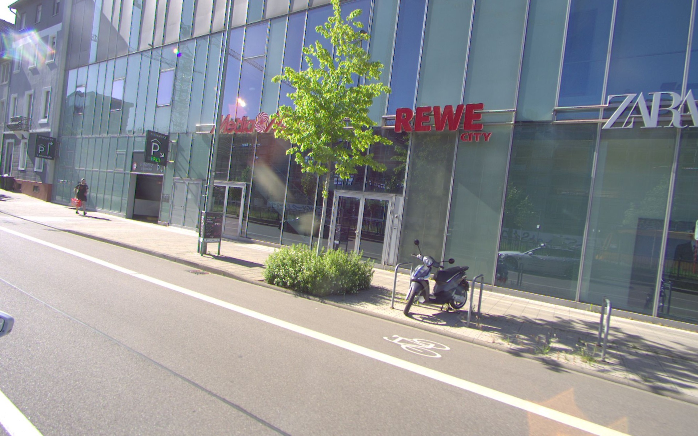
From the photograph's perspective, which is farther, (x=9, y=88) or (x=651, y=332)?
(x=9, y=88)

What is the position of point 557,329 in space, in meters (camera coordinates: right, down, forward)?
(3.98, 1.88, 6.89)

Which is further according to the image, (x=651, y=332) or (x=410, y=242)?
(x=410, y=242)

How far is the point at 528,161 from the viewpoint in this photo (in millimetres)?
9863

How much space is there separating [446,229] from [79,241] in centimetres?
1155

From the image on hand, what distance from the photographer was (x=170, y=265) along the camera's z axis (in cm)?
937

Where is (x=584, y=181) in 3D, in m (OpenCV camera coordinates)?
(5.90, -1.12, 9.04)

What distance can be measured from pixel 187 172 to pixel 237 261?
923 centimetres

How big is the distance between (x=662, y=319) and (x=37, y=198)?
117 ft

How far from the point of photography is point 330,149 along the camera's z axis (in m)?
7.77

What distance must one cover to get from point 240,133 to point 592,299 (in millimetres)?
13638

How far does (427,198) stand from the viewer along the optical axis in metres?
11.3

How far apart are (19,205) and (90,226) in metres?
10.0

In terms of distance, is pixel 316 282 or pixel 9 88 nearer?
pixel 316 282

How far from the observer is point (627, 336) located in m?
6.85

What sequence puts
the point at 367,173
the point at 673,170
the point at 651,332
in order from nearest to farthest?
the point at 651,332, the point at 673,170, the point at 367,173

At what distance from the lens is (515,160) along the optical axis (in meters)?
9.86

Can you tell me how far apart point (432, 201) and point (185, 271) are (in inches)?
286

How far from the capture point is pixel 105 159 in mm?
21887

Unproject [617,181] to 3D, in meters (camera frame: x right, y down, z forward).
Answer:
(7.15, -1.21, 9.61)

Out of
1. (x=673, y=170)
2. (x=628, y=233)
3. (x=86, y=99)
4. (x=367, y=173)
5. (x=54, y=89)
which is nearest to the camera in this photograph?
(x=673, y=170)

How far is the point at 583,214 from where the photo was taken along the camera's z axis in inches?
355

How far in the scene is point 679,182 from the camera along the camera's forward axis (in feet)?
26.6
